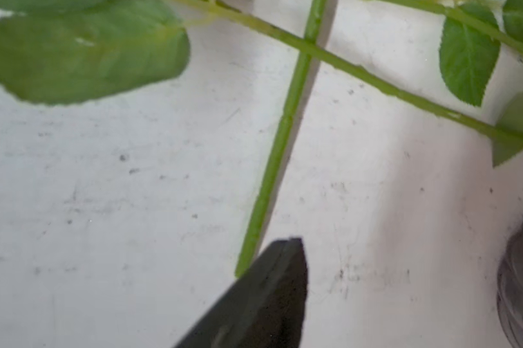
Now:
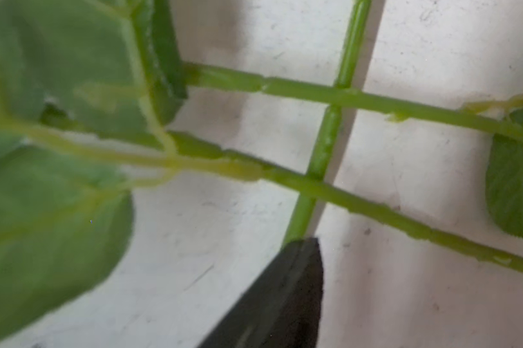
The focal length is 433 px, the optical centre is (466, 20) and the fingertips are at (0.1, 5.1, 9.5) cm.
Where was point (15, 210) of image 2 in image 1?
[120, 33]
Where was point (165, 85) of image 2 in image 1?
out of view
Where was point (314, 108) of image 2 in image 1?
out of view
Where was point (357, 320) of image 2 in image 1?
[347, 158]
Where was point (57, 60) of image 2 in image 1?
out of view
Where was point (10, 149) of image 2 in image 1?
out of view
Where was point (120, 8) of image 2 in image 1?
out of view
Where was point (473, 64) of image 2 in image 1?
out of view
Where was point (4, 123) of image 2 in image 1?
out of view
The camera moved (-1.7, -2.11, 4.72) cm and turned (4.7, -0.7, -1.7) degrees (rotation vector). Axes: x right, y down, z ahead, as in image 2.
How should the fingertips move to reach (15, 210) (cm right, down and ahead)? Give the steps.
Same point in image 1: (120, 33)
Lens distortion: small
Without the rotation = (120, 33) rotated by (-4.7, 0.7, 1.7) degrees = (126, 58)
Parallax in y = 58 - 210 = -152 px
Pixels from centre = 58 - 20 = 38 px
Depth = (focal length * move down - pixels from centre * move ahead) / parallax = (433 * (-2.11) - 38 * 4.72) / (-152) = (-913.63 - 179.36) / (-152) = -1092.99 / (-152) = 7.2 cm
Right of the camera ≈ -7.5 cm
Down from the camera ≈ 3.0 cm
From the fingertips = (right, down, depth) - fingertips = (-7.5, 3.0, 7.2) - (0.1, 5.1, 9.5) = (-7.6, -2.1, -2.3) cm
If I closed now, would that point be between the fingertips? no
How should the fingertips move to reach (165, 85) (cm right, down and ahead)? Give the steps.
Same point in image 1: out of view, so can't triangulate
Estimated depth ≈ 9.2 cm
Right of the camera = (x - centre x) * depth / focal length = (165 - 466) * 9.2 / 433 = -6.4 cm
Down from the camera = (y - centre y) * depth / focal length = (85 - 20) * 9.2 / 433 = 1.4 cm
From the fingertips = (right, down, depth) - fingertips = (-6.4, 1.4, 9.2) - (0.1, 5.1, 9.5) = (-6.5, -3.7, -0.3) cm
If I closed now, would that point be between the fingertips? no
